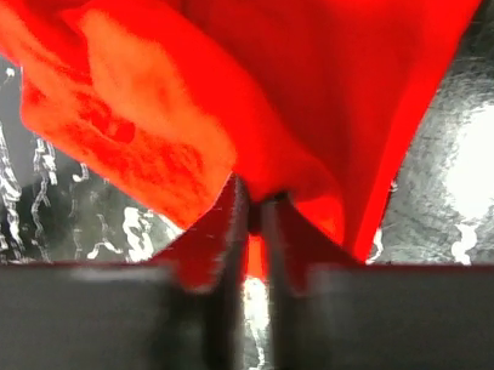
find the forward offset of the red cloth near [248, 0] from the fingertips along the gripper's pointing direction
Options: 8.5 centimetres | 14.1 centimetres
8.5 centimetres
